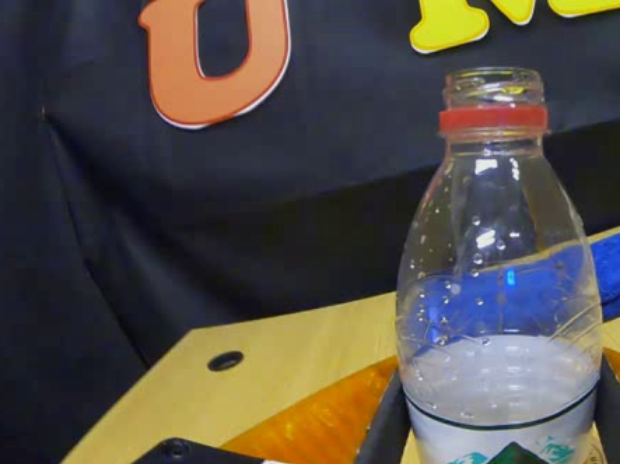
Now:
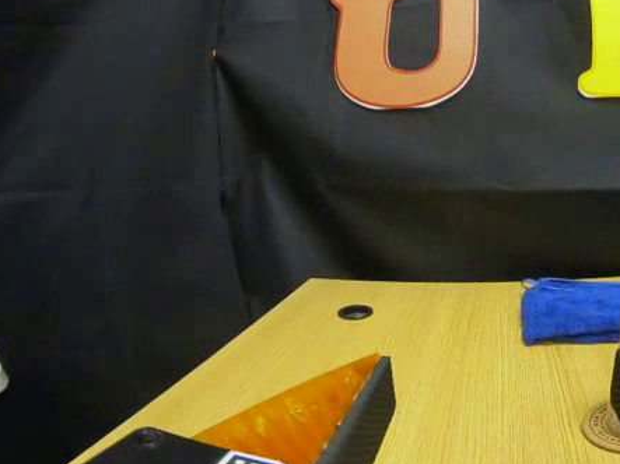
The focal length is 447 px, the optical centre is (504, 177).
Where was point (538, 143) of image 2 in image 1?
[378, 120]
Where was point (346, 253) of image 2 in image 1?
[222, 295]
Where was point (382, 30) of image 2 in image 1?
[191, 39]
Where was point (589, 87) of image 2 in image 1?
[425, 41]
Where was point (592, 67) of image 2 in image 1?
[423, 18]
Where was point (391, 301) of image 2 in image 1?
[263, 340]
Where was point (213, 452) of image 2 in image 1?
on the gripper
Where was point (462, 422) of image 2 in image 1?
out of view
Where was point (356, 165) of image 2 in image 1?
[196, 194]
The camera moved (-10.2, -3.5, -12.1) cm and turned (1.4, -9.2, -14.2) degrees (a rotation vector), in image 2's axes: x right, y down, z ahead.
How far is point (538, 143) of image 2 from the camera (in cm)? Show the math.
In image 1: (378, 120)
Lens distortion: too large to triangulate
Estimated depth ≈ 70.0 cm
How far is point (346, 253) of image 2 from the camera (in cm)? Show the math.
In image 1: (222, 295)
Lens distortion: too large to triangulate
Estimated depth ≈ 77.3 cm
